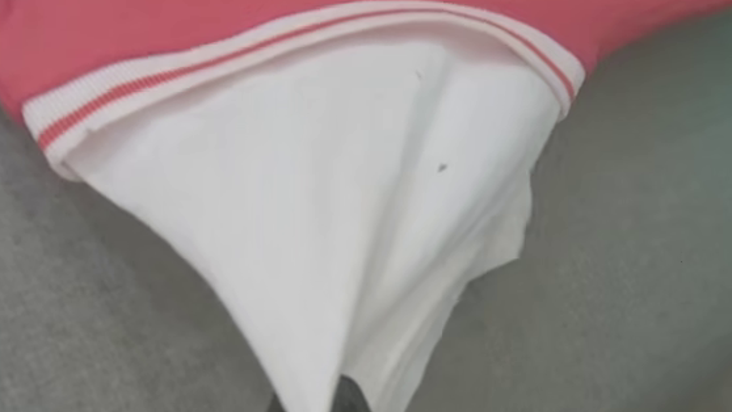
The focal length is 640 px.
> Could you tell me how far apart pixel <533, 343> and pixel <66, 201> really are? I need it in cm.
Close to 15 cm.
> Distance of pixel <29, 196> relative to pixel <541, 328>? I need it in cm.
About 16 cm apart.
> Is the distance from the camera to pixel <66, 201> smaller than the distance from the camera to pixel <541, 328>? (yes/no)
Yes.
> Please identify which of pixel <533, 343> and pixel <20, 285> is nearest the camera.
Pixel <20, 285> sits closer.
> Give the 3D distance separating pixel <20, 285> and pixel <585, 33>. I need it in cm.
Straight line: 18 cm.
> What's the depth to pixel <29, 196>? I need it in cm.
That's 16 cm.
